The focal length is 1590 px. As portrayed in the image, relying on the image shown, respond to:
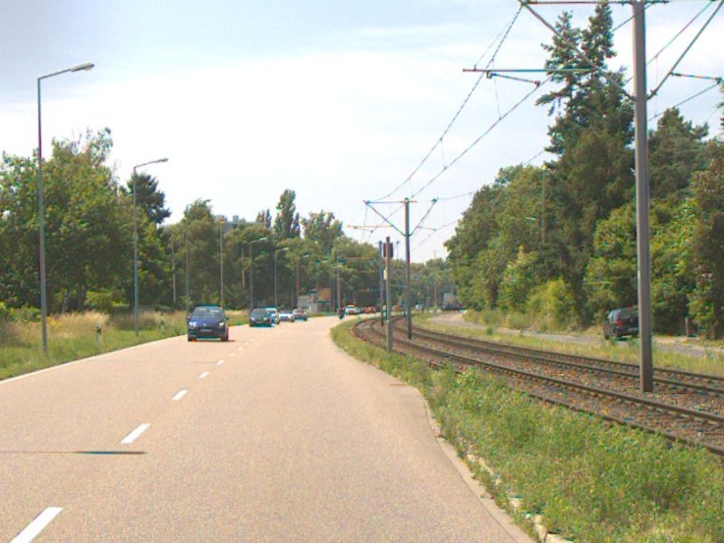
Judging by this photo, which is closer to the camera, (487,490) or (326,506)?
(326,506)

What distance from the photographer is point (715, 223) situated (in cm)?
6544

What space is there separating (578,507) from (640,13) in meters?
21.2

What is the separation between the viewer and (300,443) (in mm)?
18714

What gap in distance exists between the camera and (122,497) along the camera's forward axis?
514 inches

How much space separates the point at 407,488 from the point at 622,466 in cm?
309

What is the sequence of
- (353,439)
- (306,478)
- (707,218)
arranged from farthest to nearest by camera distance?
(707,218) → (353,439) → (306,478)

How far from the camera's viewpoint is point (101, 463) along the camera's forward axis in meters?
15.9

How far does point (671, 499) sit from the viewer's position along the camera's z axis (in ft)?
36.7

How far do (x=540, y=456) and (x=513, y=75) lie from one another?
17.9 m

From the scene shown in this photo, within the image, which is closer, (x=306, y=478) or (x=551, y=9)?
(x=306, y=478)

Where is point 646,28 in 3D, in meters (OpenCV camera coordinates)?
(5.46, -4.43, 30.88)

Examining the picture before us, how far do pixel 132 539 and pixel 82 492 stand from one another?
2929mm

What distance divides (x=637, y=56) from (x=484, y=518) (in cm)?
2028

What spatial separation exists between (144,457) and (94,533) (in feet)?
18.7

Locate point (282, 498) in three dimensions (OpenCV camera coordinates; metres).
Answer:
(-0.66, 1.79, 13.08)

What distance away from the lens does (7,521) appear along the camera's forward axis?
11547mm

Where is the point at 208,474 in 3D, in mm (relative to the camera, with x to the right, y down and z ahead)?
(-1455, 1836, 14913)

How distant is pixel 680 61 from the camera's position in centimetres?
3068

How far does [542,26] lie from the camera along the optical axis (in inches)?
1200

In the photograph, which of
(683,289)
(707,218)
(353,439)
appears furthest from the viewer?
(683,289)

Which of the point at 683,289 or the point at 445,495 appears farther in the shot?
the point at 683,289

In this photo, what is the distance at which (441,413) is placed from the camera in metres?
22.7
